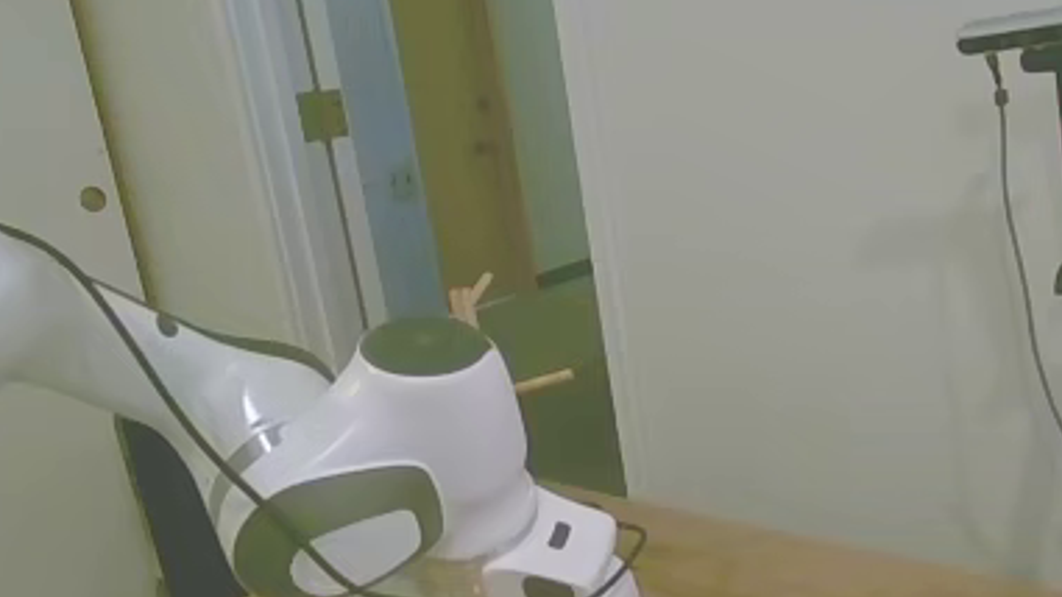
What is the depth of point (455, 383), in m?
0.586
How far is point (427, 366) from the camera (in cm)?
58.1
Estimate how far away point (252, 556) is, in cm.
56.2
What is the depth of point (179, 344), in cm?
61.0
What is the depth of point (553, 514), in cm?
68.9
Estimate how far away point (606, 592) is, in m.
0.680
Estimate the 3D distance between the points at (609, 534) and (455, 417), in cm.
14.8
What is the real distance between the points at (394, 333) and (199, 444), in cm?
13.5
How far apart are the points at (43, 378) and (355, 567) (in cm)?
18.6
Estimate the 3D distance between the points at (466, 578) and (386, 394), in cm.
13.9
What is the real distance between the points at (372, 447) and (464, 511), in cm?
7.3
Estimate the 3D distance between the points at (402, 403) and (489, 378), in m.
0.049
